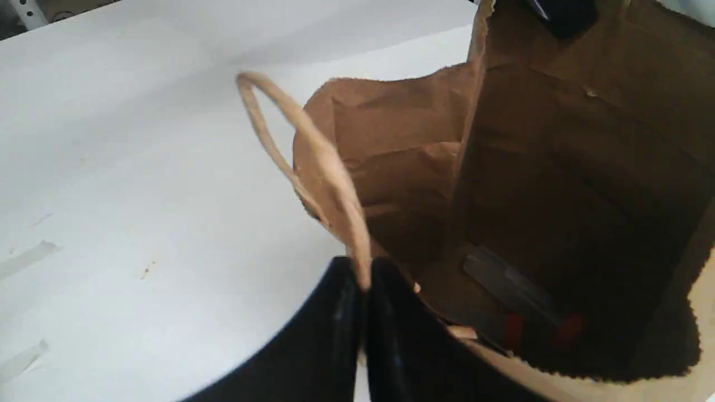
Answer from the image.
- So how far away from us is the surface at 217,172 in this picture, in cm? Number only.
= 55.5
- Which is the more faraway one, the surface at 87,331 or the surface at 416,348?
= surface at 87,331
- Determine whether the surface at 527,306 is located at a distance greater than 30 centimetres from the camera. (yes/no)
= Yes
